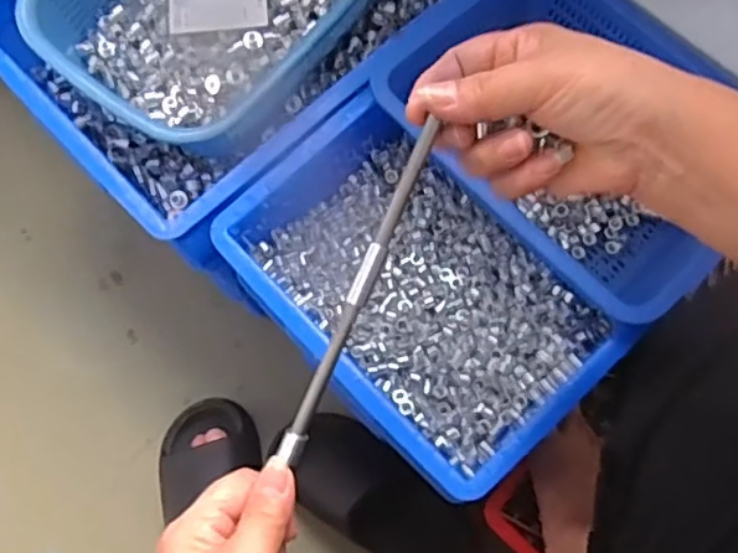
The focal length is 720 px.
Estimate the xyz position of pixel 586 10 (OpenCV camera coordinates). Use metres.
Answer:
(0.199, -0.244, 0.652)

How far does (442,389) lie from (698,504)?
26.8 cm

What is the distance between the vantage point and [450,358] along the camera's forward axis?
2.062 feet

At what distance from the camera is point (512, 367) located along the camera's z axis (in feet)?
2.042

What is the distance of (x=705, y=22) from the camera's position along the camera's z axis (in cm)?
60.0

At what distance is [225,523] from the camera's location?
1.206 feet

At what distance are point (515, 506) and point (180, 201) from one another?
1.474 ft

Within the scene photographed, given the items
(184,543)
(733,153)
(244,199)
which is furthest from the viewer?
(244,199)

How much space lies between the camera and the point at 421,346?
0.633m

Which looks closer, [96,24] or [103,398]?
[96,24]

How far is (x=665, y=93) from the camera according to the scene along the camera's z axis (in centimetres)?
31.6

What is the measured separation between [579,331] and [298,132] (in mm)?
297

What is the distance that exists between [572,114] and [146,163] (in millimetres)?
489

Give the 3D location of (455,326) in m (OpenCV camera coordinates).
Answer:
(0.078, 0.045, 0.644)

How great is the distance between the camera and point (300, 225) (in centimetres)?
67.5

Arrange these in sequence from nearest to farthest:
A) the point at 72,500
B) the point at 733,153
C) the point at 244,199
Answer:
1. the point at 733,153
2. the point at 244,199
3. the point at 72,500

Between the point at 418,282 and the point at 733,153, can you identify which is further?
the point at 418,282

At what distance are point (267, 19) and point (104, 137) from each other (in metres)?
0.200

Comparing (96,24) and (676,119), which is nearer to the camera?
(676,119)

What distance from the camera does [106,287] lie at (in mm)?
926

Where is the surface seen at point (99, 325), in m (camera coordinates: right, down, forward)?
(-0.331, 0.060, 0.909)

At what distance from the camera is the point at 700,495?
1.232ft

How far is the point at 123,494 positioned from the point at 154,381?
0.134 metres
